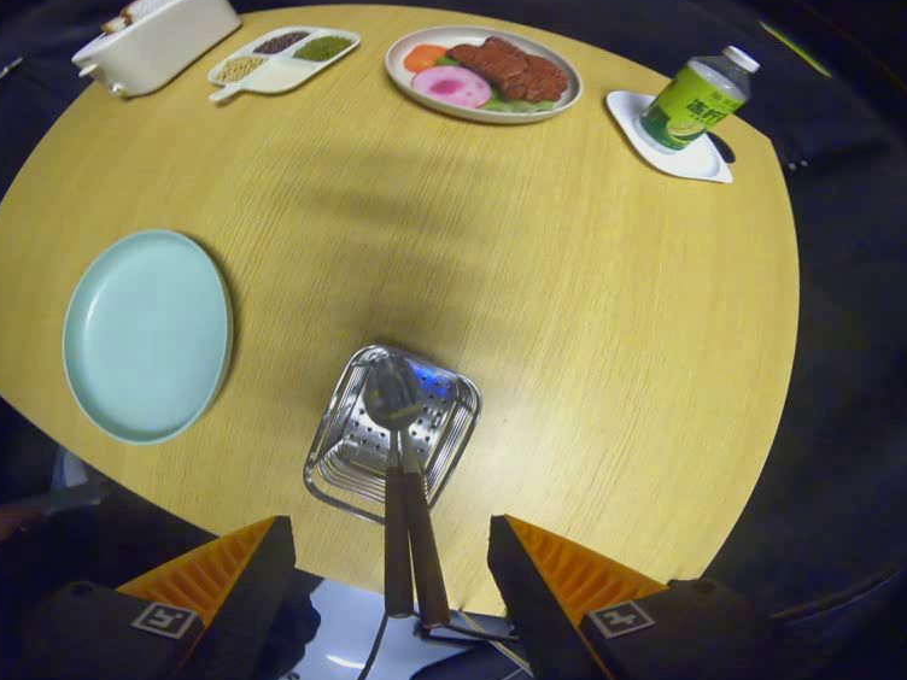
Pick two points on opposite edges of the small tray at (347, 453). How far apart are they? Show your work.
True span ≈ 10.7 cm
Opposite edges: (326, 410), (455, 465)
Apparent span = √((455 - 326)² + (465 - 410)²) = 140 px
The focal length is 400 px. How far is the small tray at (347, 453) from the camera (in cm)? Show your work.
Depth = focal length · true span / apparent span = 400 · 10.7 / 140 = 30.6 cm
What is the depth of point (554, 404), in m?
0.28
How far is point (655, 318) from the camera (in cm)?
27.6
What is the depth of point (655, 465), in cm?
27.5
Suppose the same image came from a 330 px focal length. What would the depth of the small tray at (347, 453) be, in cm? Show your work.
Depth = focal length · true span / apparent span = 330 · 10.7 / 140 = 25.2 cm
